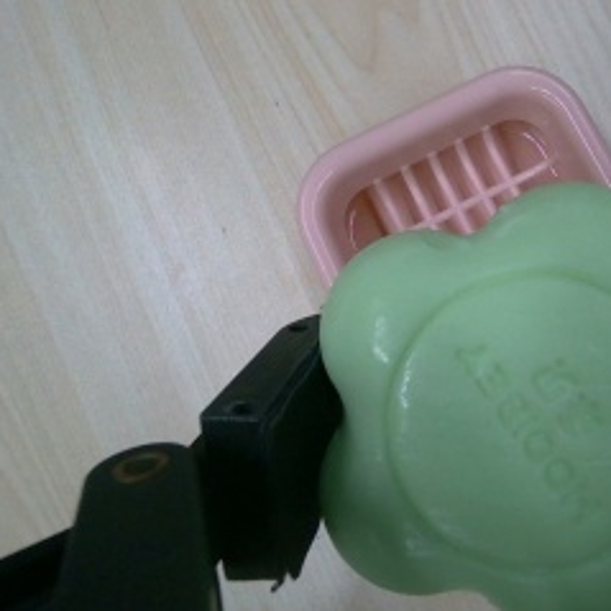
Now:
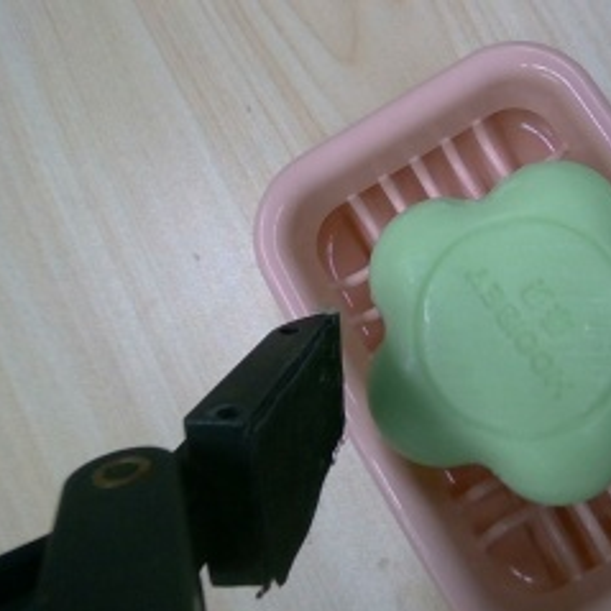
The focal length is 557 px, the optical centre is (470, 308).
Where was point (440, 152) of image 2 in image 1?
[453, 150]
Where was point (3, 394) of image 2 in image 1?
[40, 341]
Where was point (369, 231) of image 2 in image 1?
[388, 211]
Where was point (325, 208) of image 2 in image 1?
[353, 194]
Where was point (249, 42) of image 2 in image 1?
[281, 43]
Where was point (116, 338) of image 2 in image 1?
[147, 296]
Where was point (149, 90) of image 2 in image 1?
[188, 78]
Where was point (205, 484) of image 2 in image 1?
on the gripper
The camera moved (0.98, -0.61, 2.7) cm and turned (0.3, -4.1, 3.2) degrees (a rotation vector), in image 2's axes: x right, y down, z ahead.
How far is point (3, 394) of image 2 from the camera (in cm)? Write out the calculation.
Match in image 1: (40, 341)
Lens distortion: small
Without the rotation = (40, 341) rotated by (-0.3, 4.1, -3.2) degrees = (103, 364)
Parallax in x = 103 - 3 = 100 px
Pixels from centre = 103 - 470 = -367 px
Depth = (focal length · move right - pixels from centre · move ahead) / parallax = (557 · 0.98 - (-367) · 2.7) / 100 = (545.86 - (-990.9)) / 100 = 1536.76 / 100 = 15.4 cm
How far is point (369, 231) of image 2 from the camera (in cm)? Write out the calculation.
Match in image 1: (388, 211)
Lens distortion: small
Without the rotation = (388, 211) rotated by (-0.3, 4.1, -3.2) degrees = (423, 218)
Parallax in x = 423 - 369 = 54 px
Pixels from centre = 423 - 470 = -47 px
Depth = (focal length · move right - pixels from centre · move ahead) / parallax = (557 · 0.98 - (-47) · 2.7) / 54 = (545.86 - (-126.9)) / 54 = 672.76 / 54 = 12.5 cm
